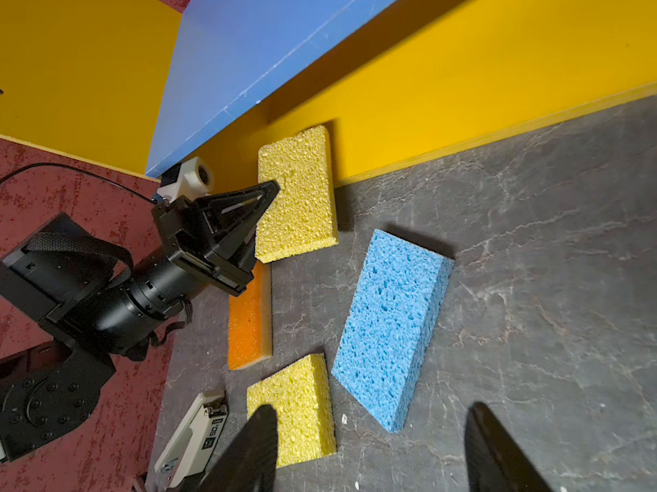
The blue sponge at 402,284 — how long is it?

I'd put the blue sponge at 402,284 at 11.9 centimeters.

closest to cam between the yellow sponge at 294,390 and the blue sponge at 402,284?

Looks like the blue sponge.

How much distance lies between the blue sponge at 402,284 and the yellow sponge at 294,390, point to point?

I get 15.1 centimeters.

